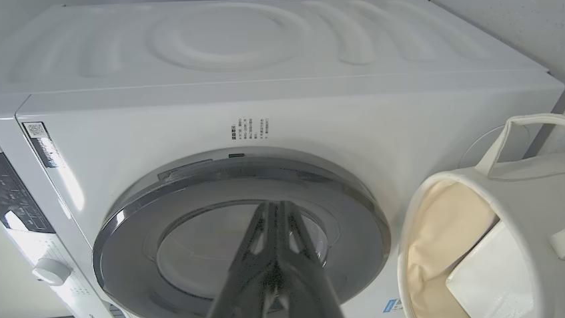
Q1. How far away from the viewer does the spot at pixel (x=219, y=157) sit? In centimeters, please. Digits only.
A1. 41.3

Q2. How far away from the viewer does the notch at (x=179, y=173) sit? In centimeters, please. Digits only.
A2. 40.7

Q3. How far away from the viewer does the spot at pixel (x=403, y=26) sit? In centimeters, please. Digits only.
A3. 61.9

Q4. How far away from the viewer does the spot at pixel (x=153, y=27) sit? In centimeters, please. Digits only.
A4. 57.7

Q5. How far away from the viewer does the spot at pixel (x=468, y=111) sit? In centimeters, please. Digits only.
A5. 44.5

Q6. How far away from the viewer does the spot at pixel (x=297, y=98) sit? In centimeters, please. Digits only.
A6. 39.6

